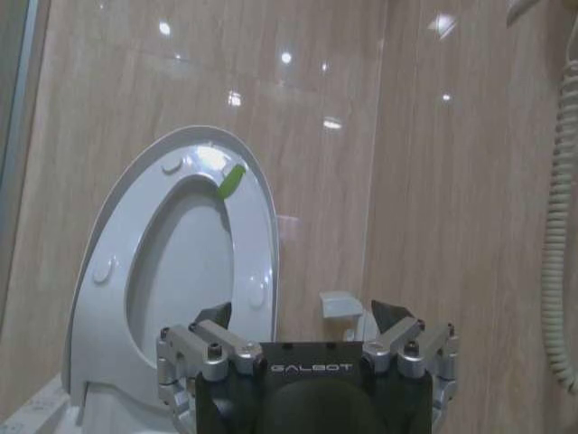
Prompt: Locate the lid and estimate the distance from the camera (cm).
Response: (118,297), 54.3 cm

